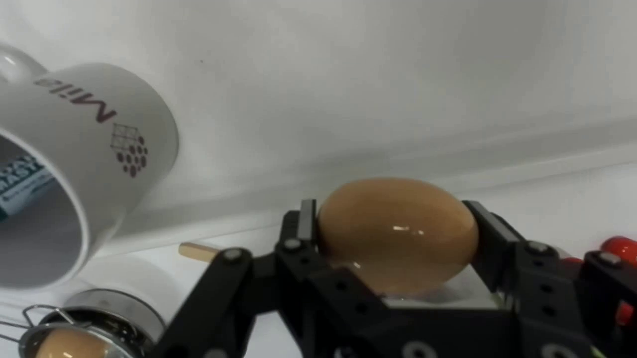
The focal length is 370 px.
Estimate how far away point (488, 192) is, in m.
0.235
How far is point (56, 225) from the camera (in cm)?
18.5
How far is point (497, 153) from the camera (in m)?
0.218
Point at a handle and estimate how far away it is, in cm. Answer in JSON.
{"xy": [21, 67], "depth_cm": 20.0}
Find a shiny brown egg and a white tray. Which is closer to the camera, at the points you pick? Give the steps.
Shiny brown egg: at (399, 229), depth ~ 13.5 cm
White tray: at (468, 95), depth ~ 20.9 cm
Compare the depths: 13.5 < 20.9
Answer: shiny brown egg
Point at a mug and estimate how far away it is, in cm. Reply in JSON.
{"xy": [87, 117], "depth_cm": 15.8}
